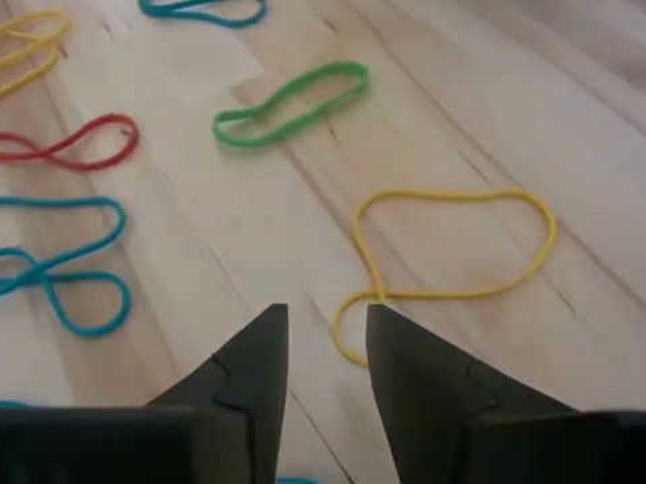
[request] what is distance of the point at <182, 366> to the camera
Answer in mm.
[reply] Around 145 millimetres.
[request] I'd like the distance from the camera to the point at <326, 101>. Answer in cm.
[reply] 20.2 centimetres or so.
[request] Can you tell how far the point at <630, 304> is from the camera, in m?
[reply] It's about 0.157 metres away.
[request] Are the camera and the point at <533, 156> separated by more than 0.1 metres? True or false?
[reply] true
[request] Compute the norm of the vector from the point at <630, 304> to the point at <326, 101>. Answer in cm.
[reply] Around 14.2 centimetres, point to point.
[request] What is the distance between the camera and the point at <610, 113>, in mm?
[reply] Estimated at 197 millimetres.
